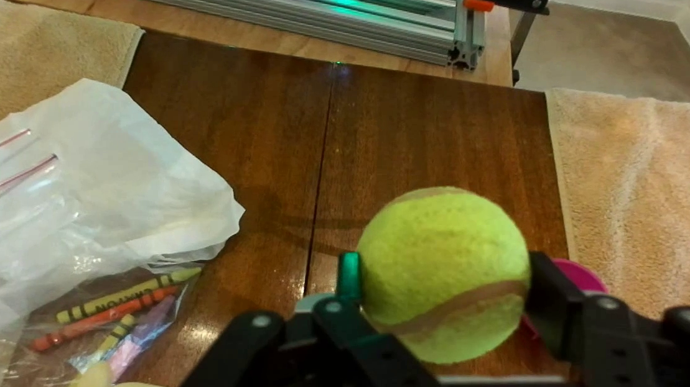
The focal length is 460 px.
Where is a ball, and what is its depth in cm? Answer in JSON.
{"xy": [444, 265], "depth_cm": 13.6}
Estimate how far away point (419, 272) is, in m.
0.138
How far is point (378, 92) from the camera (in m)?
0.435
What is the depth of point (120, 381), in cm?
25.8
